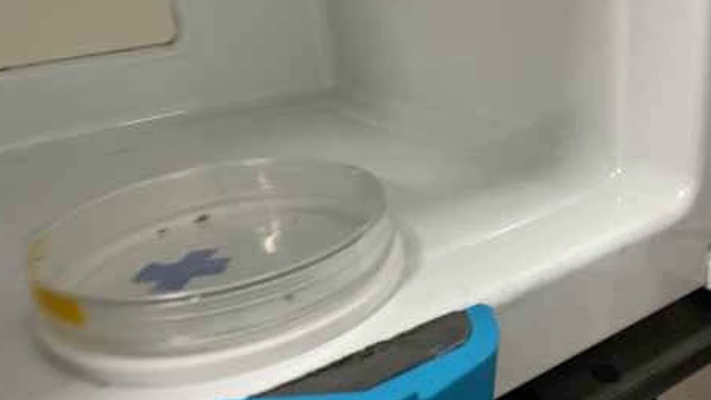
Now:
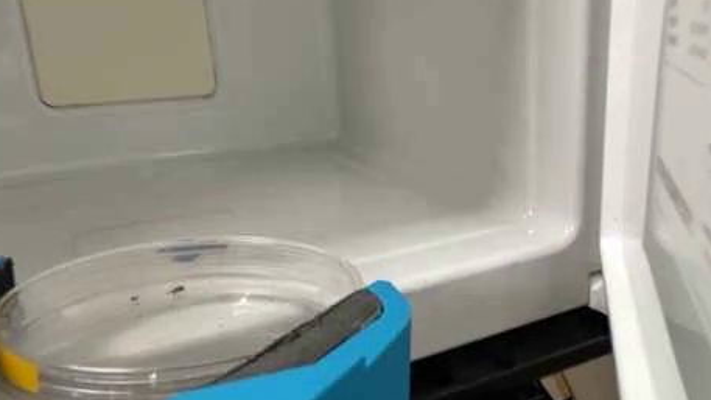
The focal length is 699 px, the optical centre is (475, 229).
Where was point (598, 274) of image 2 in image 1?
out of view
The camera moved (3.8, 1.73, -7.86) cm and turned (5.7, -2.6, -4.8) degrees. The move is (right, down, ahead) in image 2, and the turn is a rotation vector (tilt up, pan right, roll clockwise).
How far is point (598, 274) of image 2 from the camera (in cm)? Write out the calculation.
Match in image 1: out of view, so can't triangulate
Depth ≈ 32.0 cm
